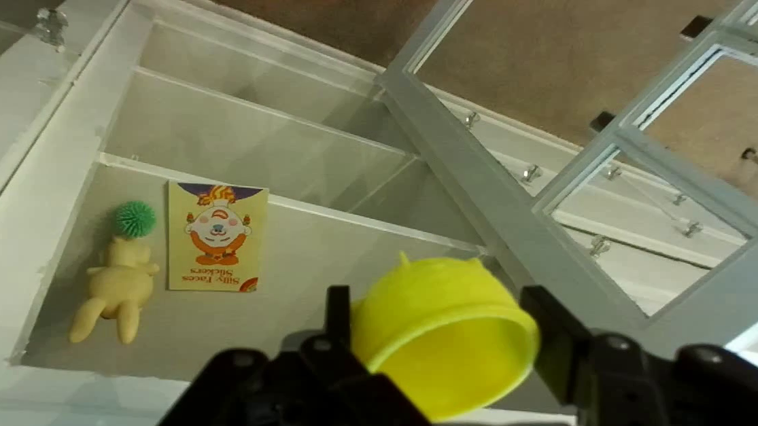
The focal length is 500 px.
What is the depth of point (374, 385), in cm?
10.0
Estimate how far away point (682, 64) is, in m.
0.528
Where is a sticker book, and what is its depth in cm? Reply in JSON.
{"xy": [215, 238], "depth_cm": 56.1}
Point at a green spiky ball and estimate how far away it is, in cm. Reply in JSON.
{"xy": [135, 219], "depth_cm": 50.4}
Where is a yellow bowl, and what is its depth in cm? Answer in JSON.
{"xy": [444, 299], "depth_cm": 15.0}
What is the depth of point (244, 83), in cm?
103.3
